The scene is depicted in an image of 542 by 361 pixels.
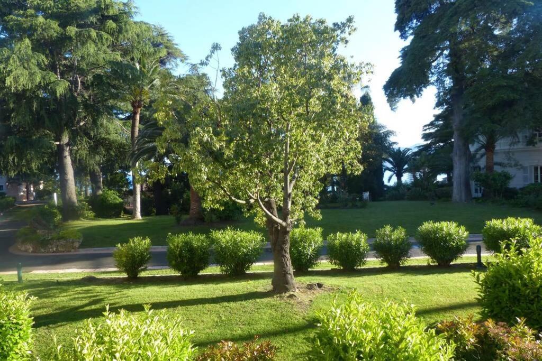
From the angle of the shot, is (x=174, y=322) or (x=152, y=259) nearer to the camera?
(x=174, y=322)

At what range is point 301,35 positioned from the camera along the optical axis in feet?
24.5

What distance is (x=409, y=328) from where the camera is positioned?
3420mm

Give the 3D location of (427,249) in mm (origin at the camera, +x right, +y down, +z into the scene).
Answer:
(3740, 1640, 10453)

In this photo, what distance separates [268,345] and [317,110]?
441cm

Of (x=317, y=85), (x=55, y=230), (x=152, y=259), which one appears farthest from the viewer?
(x=55, y=230)

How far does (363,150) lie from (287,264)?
95.2 ft

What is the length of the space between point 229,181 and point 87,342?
4.37 m

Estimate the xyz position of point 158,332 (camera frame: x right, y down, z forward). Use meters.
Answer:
(-0.91, 1.23, 3.54)

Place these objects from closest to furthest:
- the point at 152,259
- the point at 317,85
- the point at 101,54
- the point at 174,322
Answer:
the point at 174,322 → the point at 317,85 → the point at 152,259 → the point at 101,54

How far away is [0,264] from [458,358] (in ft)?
53.5

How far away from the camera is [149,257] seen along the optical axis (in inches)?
414

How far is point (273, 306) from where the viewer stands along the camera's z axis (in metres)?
7.24

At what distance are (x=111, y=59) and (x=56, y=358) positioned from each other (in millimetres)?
25664

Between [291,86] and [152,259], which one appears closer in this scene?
[291,86]

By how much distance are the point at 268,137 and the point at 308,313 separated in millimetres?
2871

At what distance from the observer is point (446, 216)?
22.7 m

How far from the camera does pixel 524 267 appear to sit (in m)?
5.30

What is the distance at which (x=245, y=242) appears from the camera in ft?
32.4

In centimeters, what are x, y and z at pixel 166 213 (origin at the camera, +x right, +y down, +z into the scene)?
(-802, 257, 3384)

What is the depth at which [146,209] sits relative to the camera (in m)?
34.0

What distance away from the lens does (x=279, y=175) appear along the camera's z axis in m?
8.13

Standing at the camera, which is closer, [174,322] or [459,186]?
[174,322]
